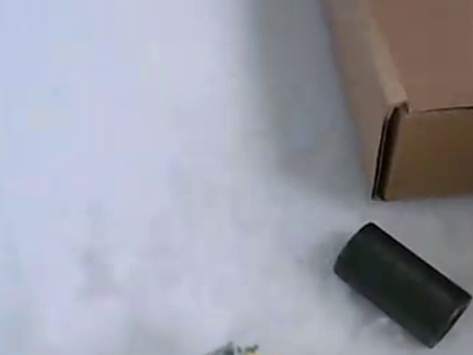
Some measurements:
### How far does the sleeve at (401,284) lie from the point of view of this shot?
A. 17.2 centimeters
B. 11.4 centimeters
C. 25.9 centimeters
A. 17.2 centimeters

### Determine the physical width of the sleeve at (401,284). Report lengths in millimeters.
18 millimeters

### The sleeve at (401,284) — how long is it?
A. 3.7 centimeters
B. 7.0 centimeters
A. 3.7 centimeters

